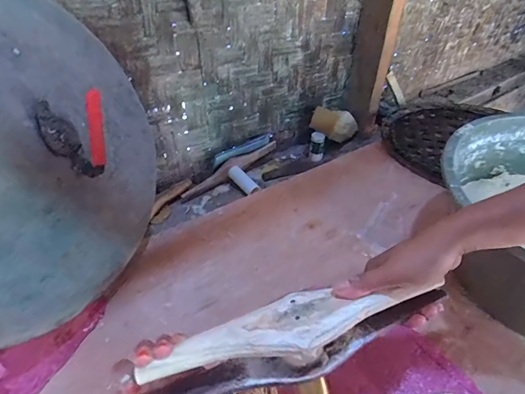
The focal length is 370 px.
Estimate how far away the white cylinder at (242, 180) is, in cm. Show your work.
Edges: (230, 168), (254, 192)
Physical size ≈ 7.9 cm
Apparent size = √((254 − 230)² + (192 − 168)²) = 34 px
Depth = focal length × physical size ÷ apparent size = 370 × 7.9 ÷ 34 = 86.0 cm
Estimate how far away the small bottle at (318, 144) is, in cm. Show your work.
Edges: (318, 131), (314, 162)
Physical size ≈ 7.7 cm
Apparent size = √((318 − 314)² + (162 − 131)²) = 31 px
Depth = focal length × physical size ÷ apparent size = 370 × 7.7 ÷ 31 = 91.9 cm
